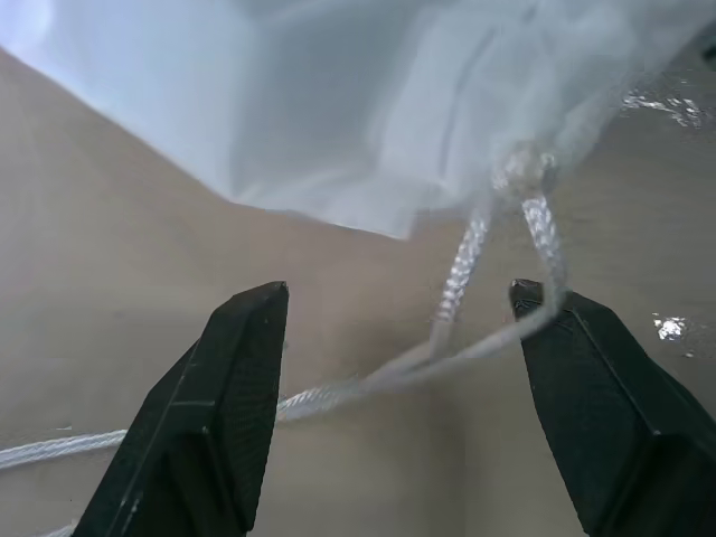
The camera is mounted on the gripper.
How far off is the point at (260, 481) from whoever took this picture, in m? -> Roughly 0.075 m.
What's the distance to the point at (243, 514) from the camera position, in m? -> Roughly 0.068 m.
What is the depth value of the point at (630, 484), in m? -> Roughly 0.062 m.
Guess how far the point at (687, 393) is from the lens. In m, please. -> Roughly 0.063 m.
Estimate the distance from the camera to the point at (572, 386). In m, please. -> Roughly 0.074 m.
